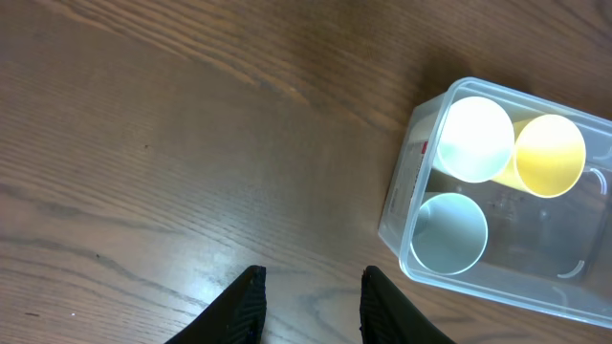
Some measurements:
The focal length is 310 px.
[request] Does the TCP fall short of the white cup at [451, 230] after 400 millimetres along its heading? Write 1 for yes and 0 for no.
[reply] 0
[request] How far off is the yellow cup at [542, 171] from whoever took this picture?
[reply] The yellow cup at [542, 171] sits about 295 millimetres away.
[request] Should the end effector go left or right so it's aligned with the yellow cup at [542, 171]?
[reply] Right, that's it.
